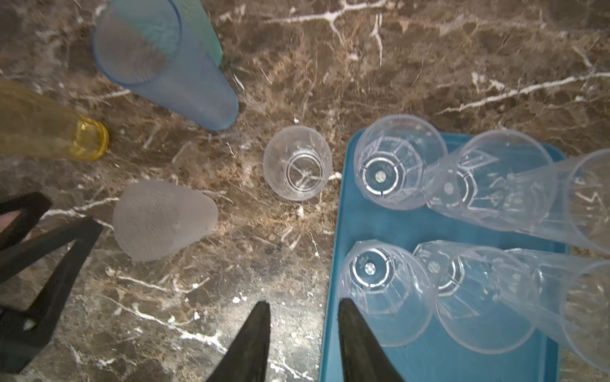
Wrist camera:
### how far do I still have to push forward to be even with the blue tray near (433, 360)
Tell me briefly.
The blue tray: 89 millimeters.

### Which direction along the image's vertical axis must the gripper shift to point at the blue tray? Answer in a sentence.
Shift down.

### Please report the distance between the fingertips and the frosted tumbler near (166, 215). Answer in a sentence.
The frosted tumbler near (166, 215) is 185 millimeters away.

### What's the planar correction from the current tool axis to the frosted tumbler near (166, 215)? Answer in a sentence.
You'd move 140 millimeters to the left and 30 millimeters down.

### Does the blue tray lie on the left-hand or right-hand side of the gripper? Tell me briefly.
Right, that's it.

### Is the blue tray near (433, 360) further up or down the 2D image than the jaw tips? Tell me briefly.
The blue tray near (433, 360) is further down in the 2D image.

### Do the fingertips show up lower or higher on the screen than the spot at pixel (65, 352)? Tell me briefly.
In the frame, the fingertips appear higher than the spot at pixel (65, 352).

